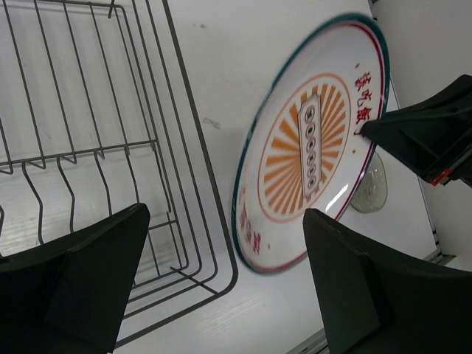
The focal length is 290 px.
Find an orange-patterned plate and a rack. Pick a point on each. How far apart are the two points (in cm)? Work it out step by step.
Orange-patterned plate: at (305, 156), depth ≈ 23.6 cm
Rack: at (100, 136), depth ≈ 37.0 cm
Offset in the image plane ≈ 23.3 cm
Depth offset = 37.0 − 23.6 = 13.4 cm
Total distance = √(offset in the image plane² + depth offset²) = √(23.3² + 13.4²) = 26.9 cm
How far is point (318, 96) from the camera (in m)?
0.213
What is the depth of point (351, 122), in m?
0.264
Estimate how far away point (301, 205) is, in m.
0.258
